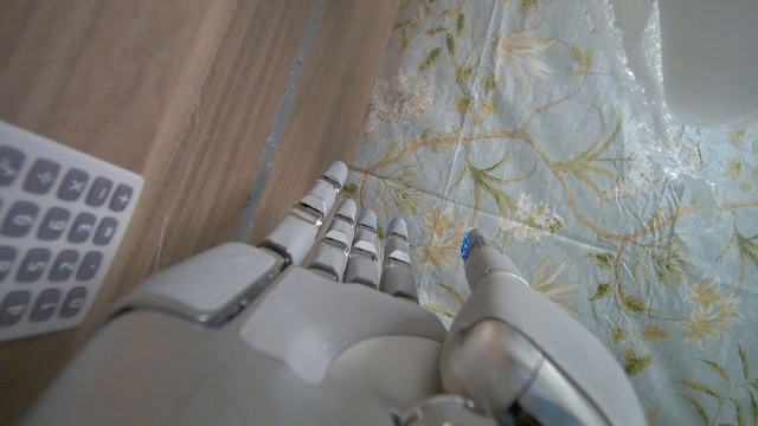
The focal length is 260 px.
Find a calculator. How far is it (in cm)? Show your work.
Pixel: (77, 188)
Opposite edges: (71, 149), (71, 327)
Size in the image = 327 - 149 = 178 px
True size ~ 5.9 cm
Distance = focal length * true size / size in the image = 260 * 5.9 / 178 = 8.6 cm
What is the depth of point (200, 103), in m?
0.130
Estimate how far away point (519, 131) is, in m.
0.433
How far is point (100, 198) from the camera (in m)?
0.091
